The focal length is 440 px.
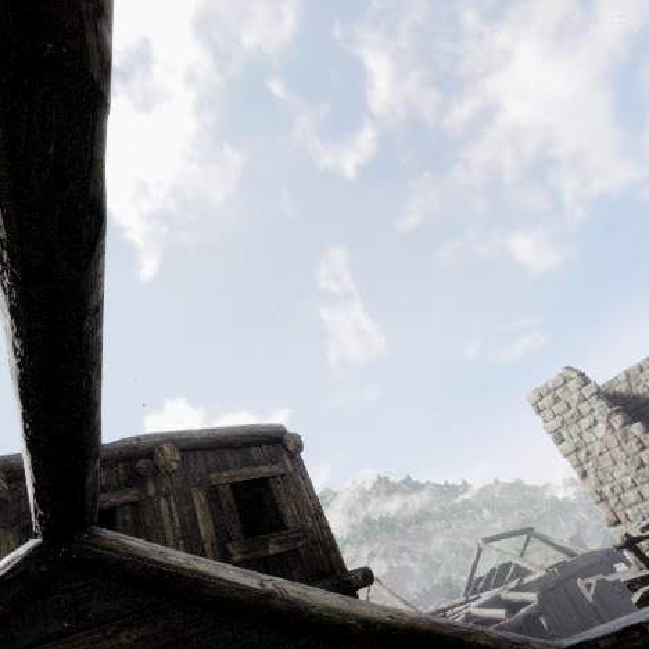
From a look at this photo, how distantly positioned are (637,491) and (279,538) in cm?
1178

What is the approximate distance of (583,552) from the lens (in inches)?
1073

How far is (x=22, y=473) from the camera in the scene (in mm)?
5952

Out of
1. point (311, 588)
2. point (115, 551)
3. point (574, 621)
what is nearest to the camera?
point (115, 551)

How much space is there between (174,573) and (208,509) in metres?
3.36

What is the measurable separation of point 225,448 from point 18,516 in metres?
2.88

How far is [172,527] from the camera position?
20.7 feet

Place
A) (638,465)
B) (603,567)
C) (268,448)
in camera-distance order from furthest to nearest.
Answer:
1. (603,567)
2. (638,465)
3. (268,448)

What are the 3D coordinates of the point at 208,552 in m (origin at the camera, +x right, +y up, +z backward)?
(-1.65, -3.30, -6.29)

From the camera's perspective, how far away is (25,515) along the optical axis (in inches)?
221

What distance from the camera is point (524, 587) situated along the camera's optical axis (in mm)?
23132

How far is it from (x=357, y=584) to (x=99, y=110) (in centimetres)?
687

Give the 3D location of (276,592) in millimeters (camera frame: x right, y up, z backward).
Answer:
(-397, -2289, -3651)

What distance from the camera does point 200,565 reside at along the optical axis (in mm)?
3624

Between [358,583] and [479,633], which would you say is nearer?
[479,633]

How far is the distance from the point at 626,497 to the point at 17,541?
49.6 feet

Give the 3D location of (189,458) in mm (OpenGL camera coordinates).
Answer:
(-2143, -2169, -7149)

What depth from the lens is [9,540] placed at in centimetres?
544

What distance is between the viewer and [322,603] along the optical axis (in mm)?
3713

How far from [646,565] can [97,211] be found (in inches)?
590

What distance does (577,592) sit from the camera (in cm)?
2403

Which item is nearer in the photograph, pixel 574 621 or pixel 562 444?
pixel 562 444

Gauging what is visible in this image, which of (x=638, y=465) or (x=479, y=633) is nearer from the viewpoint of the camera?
(x=479, y=633)
